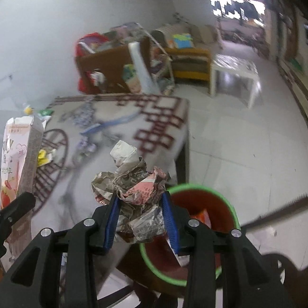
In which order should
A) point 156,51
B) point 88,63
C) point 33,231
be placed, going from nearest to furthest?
point 33,231, point 88,63, point 156,51

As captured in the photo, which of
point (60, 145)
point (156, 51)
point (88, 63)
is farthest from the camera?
point (156, 51)

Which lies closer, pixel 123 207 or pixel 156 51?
pixel 123 207

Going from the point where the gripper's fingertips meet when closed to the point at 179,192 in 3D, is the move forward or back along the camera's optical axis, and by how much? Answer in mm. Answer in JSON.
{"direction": "forward", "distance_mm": 224}

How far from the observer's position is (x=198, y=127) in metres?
1.37

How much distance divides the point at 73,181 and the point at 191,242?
0.36 metres

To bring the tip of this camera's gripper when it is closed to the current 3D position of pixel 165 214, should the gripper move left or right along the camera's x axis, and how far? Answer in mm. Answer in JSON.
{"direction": "right", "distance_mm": 19}

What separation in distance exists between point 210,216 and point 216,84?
1.98 meters

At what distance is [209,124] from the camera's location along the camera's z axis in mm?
1370

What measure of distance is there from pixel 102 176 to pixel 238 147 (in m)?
1.31

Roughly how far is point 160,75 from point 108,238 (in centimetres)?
164.9

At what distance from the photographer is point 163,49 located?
1439 mm

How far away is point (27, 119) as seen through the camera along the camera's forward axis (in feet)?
0.34

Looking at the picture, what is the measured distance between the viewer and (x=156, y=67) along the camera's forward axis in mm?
1309

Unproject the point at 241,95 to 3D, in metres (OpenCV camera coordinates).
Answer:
(1.181, -0.792, 1.586)

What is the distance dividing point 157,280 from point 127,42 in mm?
1732

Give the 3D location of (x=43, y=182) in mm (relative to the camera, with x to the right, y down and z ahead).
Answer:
(-351, 88, 361)

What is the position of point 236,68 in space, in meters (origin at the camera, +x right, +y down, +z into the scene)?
(0.910, -0.925, 1.193)

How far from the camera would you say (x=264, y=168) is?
38.56 inches

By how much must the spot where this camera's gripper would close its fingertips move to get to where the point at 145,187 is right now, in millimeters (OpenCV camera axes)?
(5, -17, -20)

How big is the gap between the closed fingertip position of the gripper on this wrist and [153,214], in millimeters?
22

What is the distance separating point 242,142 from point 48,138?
144.5 cm

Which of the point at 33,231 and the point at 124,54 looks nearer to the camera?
the point at 33,231

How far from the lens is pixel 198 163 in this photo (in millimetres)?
1142

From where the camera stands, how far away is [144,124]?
0.41 metres

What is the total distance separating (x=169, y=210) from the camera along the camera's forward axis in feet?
0.30
